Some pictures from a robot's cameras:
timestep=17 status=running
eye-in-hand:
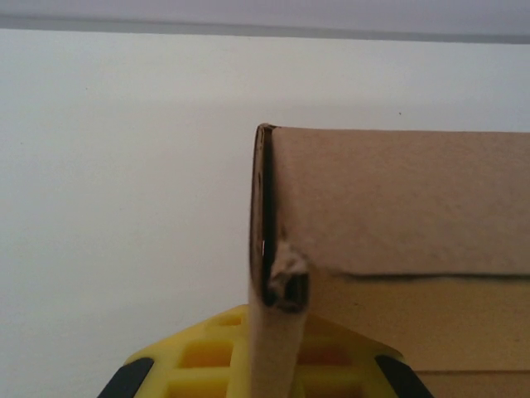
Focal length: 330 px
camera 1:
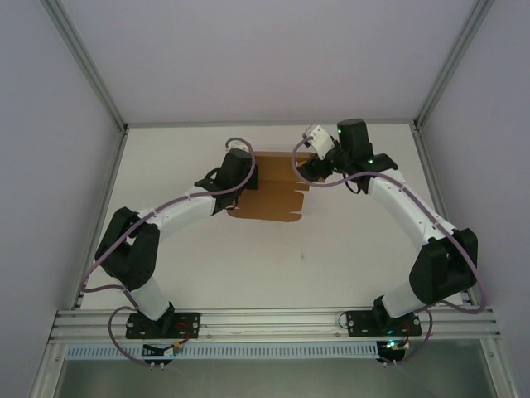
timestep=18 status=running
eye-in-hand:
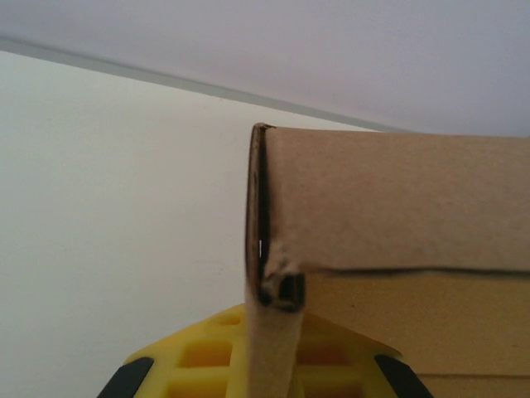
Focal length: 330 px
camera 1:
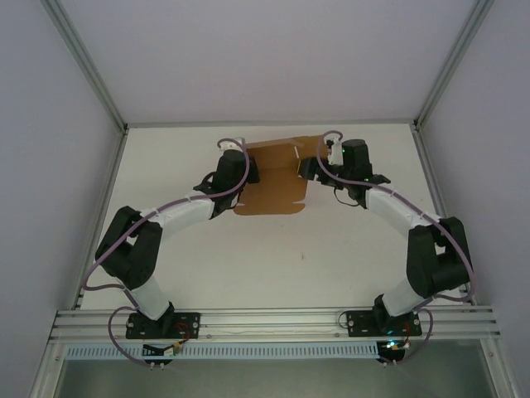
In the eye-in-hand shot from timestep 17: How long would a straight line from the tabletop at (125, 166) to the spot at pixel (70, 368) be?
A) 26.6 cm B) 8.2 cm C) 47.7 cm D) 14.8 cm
D) 14.8 cm
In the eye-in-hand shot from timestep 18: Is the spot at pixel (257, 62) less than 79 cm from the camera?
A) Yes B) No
A) Yes
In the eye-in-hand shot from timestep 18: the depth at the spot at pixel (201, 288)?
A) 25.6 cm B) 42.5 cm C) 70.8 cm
A) 25.6 cm
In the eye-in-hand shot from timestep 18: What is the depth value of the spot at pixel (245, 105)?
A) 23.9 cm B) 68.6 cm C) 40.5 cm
C) 40.5 cm
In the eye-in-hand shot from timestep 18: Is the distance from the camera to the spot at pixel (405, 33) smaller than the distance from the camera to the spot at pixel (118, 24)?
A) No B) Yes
A) No
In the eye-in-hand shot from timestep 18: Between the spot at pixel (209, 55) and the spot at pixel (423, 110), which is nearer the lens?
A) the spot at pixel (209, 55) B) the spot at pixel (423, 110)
A) the spot at pixel (209, 55)
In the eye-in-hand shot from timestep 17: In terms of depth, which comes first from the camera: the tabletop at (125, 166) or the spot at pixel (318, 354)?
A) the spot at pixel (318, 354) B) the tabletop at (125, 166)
A) the spot at pixel (318, 354)
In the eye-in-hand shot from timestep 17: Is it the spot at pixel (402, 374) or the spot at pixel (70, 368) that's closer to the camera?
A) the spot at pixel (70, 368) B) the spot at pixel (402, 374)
B) the spot at pixel (402, 374)
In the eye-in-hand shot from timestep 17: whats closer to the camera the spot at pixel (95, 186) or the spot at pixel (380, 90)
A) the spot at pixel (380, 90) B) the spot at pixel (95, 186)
B) the spot at pixel (95, 186)
